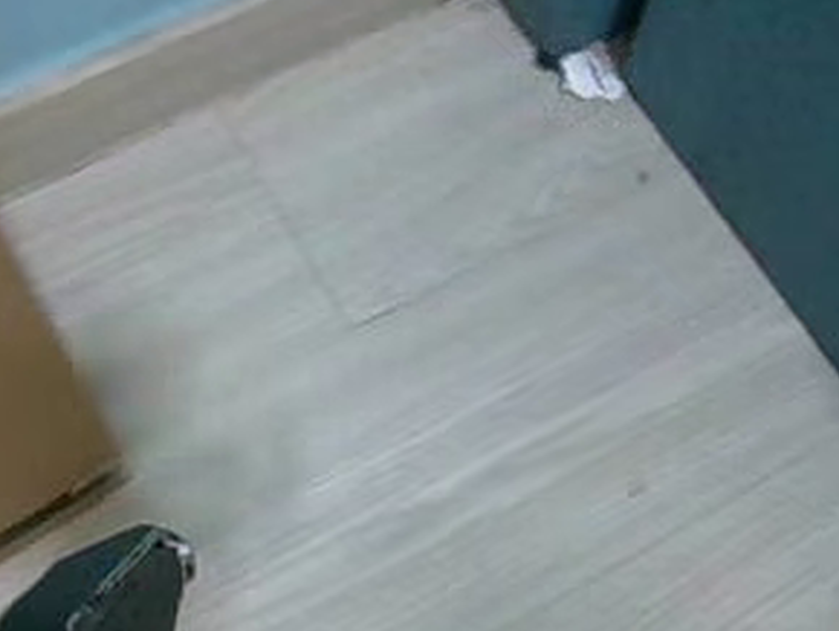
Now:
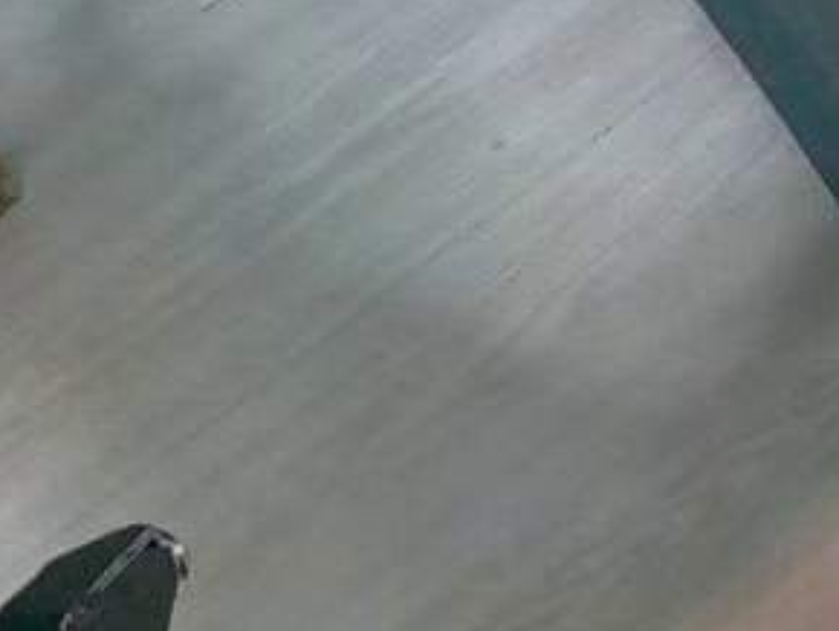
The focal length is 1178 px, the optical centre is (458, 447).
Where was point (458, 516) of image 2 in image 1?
out of view
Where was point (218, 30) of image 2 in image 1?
[362, 348]
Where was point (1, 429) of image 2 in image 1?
out of view
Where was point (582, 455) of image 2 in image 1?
out of view
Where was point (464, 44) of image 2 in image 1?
[611, 388]
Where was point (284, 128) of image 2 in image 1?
[416, 448]
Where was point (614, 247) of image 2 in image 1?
[757, 608]
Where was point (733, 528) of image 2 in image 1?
out of view
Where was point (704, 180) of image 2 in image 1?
out of view
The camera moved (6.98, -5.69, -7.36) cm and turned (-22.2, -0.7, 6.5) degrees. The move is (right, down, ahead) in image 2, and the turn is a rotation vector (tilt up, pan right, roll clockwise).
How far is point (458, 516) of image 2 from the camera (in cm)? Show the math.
Same point in image 1: out of view, so can't triangulate
Estimated depth ≈ 66.4 cm
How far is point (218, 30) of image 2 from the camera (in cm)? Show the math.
Same point in image 1: (362, 348)
Lens distortion: small
Without the rotation = (362, 348) rotated by (22.2, 0.7, -6.5) degrees = (326, -139)
Disparity in y = -139 - 30 = -169 px
Pixels from centre = -139 - 447 = -586 px
Depth = (focal length × move down - pixels from centre × move ahead) / disparity = (1178 × (-5.69) - (-586) × (-7.36)) / (-169) = (-6702.82 - 4312.96) / (-169) = -11015.78 / (-169) = 65.2 cm
